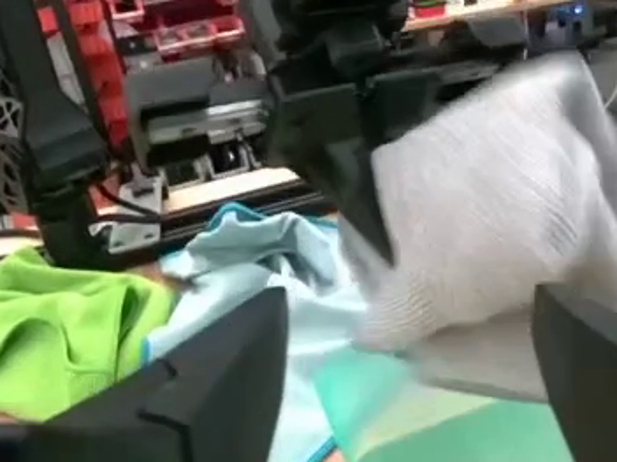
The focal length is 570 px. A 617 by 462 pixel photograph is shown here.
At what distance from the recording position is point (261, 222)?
470mm

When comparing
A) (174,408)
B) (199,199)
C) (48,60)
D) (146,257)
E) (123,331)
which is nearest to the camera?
(174,408)

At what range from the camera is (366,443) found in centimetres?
33.0

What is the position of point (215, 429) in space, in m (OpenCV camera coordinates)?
(-0.011, 0.023, 0.069)

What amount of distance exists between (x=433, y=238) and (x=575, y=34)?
3.332m

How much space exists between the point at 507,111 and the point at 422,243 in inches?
1.96

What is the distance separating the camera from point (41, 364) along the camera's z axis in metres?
0.434

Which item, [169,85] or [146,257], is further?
[146,257]

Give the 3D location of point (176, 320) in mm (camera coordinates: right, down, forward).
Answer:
(-97, 66, 436)

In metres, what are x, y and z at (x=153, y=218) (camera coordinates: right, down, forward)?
(-0.158, -0.013, 0.602)

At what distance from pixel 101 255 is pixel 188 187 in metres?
0.177

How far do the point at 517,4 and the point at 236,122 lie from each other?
2228 millimetres

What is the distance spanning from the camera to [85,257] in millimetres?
563

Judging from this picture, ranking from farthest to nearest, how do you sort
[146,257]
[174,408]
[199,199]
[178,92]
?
[199,199] → [146,257] → [178,92] → [174,408]

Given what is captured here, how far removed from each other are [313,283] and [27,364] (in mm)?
221

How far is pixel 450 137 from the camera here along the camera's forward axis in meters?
0.179

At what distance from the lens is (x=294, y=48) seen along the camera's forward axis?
0.233 m

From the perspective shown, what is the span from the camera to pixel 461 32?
252mm

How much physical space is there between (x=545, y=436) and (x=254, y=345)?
28.1cm

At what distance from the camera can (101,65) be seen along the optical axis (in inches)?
91.38

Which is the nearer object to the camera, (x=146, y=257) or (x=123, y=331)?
(x=123, y=331)

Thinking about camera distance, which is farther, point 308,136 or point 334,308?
point 334,308

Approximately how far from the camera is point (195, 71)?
222 millimetres
